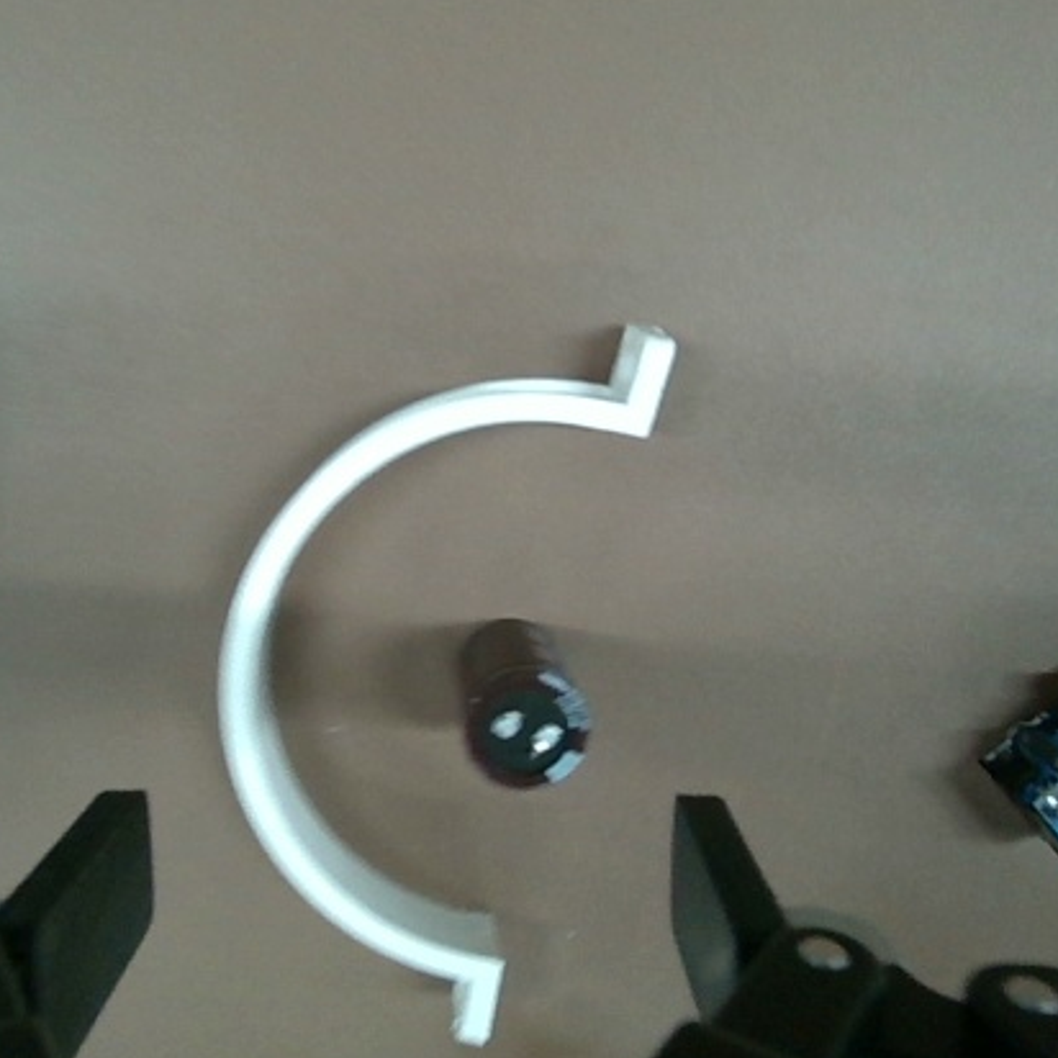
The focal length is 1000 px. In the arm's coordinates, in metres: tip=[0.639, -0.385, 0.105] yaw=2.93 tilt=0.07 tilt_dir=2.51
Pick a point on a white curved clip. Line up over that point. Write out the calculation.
White curved clip: at (427, 936)
Spot straight below the gripper: (409, 663)
Error right in the picture ≈ 0.003 m
Error up in the picture ≈ -0.071 m
Picture right, in the arm's axes = (cos(yaw), sin(yaw)) = (cos(2.93), sin(2.93)) = (-0.978, 0.210)
Picture up, in the arm's axes = (-sin(yaw), cos(yaw)) = (-0.210, -0.978)
Move = error right · picture right + error up · picture up = 0.003 · (-0.978, 0.210) + (-0.071) · (-0.210, -0.978) = (0.012, 0.070) m
New position = tip + move = (0.639, -0.385) + (0.012, 0.070) = (0.651, -0.315) m
Distance to move = √(0.012² + 0.070²) = 0.071 m
Lined up already (within 0.02 m)? 0.071 ≥ 0.02, so no
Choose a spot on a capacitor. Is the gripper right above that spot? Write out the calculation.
Capacitor: at (525, 704)
Spot straight below the gripper: (409, 663)
Error right in the picture ≈ 0.027 m
Error up in the picture ≈ 0.004 m
Picture right, in the arm's axes = (cos(yaw), sin(yaw)) = (cos(2.93), sin(2.93)) = (-0.978, 0.210)
Picture up, in the arm's axes = (-sin(yaw), cos(yaw)) = (-0.210, -0.978)
Move = error right · picture right + error up · picture up = 0.027 · (-0.978, 0.210) + 0.004 · (-0.210, -0.978) = (-0.027, 0.002) m
New position = tip + move = (0.639, -0.385) + (-0.027, 0.002) = (0.612, -0.383) m
Distance to move = √((-0.027)² + 0.002²) = 0.027 m
Lined up (within 0.02 m)? 0.027 ≥ 0.02, so no
